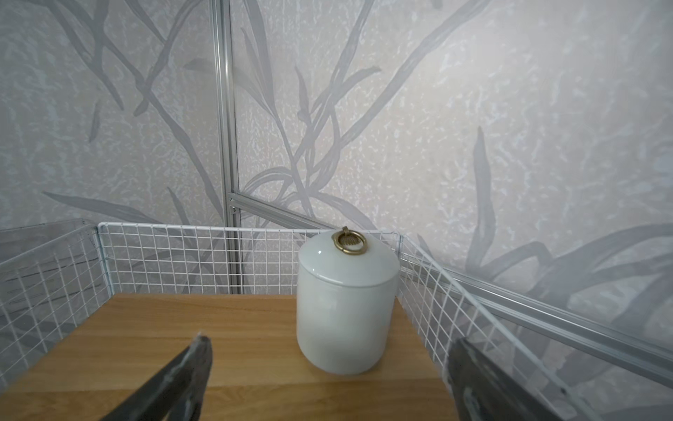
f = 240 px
* **the shelved white tea canister measured width:** 7 cm
* **distance camera to the shelved white tea canister:** 15 cm
